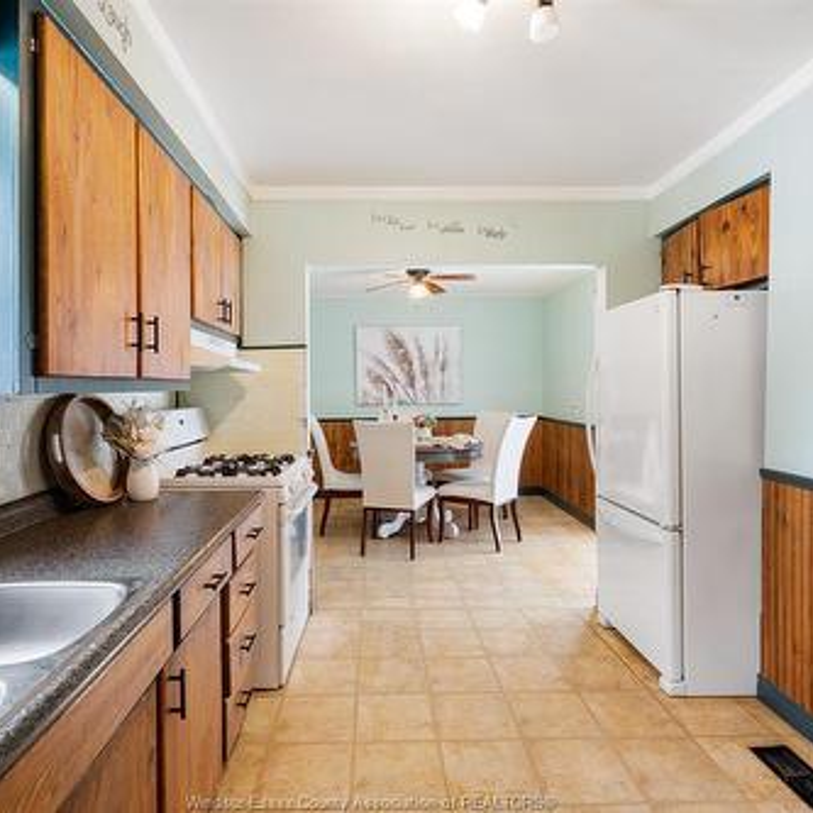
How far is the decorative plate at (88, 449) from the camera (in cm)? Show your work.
Opposite edges: (83, 395), (83, 505)
True size ≈ 37.5 cm
Size in the image = 505 - 395 = 110 px
Focal length ≈ 650 px
Distance = focal length * true size / size in the image = 650 * 37.5 / 110 = 221.6 cm
